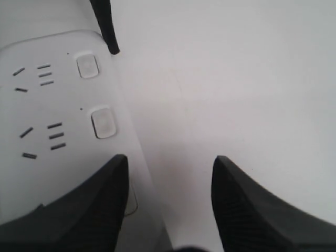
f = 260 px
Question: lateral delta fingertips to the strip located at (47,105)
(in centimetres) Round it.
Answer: Roughly 7 cm left.

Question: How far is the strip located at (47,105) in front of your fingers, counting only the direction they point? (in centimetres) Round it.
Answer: 4 cm along the approach axis.

